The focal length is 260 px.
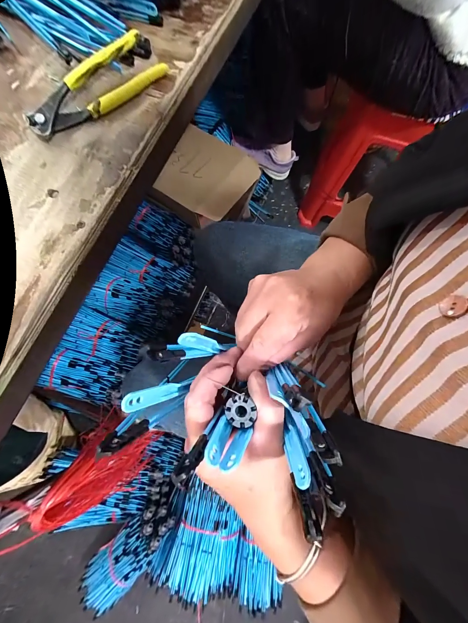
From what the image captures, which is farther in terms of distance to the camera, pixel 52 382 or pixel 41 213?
pixel 52 382

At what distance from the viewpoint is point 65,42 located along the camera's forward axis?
12.84 inches

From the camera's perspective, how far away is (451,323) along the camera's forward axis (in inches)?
5.18

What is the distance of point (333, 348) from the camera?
0.24m

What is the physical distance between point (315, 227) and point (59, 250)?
3.530 ft

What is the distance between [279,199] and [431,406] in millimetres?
1258

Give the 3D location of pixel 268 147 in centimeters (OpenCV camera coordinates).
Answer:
(12.6, -59.6, 92.7)

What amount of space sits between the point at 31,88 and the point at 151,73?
155 millimetres

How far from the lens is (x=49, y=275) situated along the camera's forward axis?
24.5 cm

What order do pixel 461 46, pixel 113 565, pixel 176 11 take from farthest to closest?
pixel 113 565
pixel 461 46
pixel 176 11

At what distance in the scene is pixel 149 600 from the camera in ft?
2.77

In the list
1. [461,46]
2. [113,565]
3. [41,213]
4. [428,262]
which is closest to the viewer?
[428,262]

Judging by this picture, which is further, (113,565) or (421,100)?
(113,565)

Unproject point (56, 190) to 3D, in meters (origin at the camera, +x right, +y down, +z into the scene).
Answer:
(-0.190, -0.130, 0.272)

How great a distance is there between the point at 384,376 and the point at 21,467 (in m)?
0.66

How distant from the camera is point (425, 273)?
0.503ft

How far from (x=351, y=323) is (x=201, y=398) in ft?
0.53

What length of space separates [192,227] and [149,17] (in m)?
0.56

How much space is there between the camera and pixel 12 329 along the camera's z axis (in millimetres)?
232

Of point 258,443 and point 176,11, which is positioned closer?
point 258,443

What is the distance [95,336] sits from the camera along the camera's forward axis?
0.72m

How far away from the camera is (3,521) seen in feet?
0.99

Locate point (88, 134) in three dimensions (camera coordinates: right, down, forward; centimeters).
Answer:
(-16.5, -20.2, 29.0)
